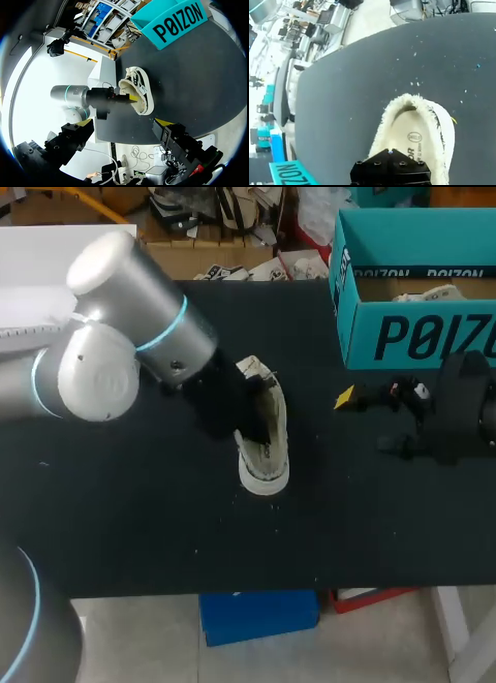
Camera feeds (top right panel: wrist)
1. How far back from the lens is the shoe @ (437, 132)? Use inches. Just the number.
3.5
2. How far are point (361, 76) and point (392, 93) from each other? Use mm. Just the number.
79
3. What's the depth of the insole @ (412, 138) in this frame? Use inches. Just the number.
4.7
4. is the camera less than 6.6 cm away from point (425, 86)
no
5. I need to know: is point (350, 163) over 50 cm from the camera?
no
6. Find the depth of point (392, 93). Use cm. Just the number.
18.4
